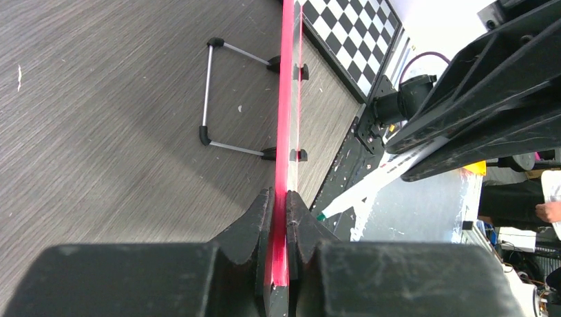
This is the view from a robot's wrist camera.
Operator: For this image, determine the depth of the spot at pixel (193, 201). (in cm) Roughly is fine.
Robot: It's 37 centimetres away.
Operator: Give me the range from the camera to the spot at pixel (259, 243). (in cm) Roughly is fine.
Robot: I'd estimate 8 centimetres.
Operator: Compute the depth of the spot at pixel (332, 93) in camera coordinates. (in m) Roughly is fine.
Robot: Estimated at 0.57 metres.
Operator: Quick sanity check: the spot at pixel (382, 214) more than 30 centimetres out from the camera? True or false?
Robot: True.
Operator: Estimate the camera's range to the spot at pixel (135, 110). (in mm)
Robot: 341 millimetres from the camera.
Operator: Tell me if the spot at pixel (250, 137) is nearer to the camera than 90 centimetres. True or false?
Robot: True.
